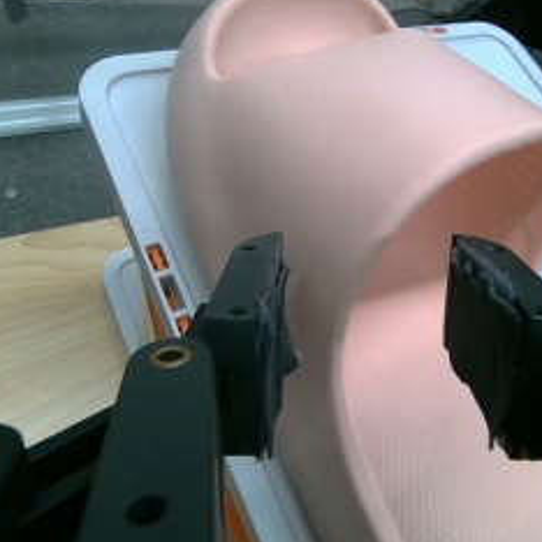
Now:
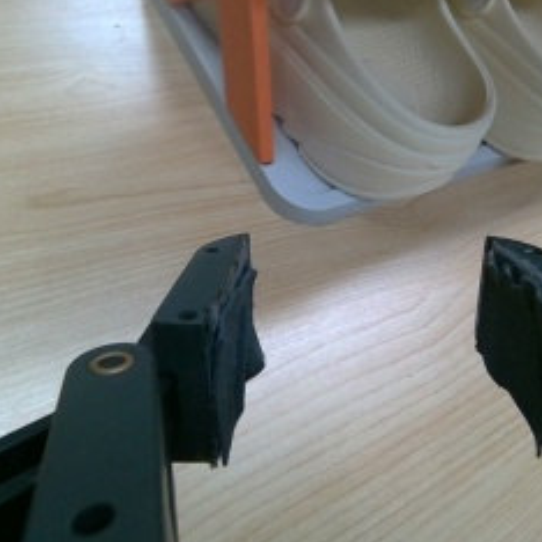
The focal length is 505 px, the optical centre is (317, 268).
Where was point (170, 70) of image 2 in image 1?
hidden
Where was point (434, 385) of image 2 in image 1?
out of view
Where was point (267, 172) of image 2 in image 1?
out of view
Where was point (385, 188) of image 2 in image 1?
out of view
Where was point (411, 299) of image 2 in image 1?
out of view
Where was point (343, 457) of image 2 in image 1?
out of view
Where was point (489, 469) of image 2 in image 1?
out of view
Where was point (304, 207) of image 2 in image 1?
out of view
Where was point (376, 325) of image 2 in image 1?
out of view
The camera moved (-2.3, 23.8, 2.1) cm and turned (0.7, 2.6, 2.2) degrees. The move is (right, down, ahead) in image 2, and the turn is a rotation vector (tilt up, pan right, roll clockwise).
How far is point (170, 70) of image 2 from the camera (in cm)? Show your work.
Match in image 1: hidden, so can't triangulate
Depth ≈ 25.7 cm
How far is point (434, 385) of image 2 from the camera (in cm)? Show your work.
Match in image 1: out of view, so can't triangulate
Depth ≈ 22.0 cm
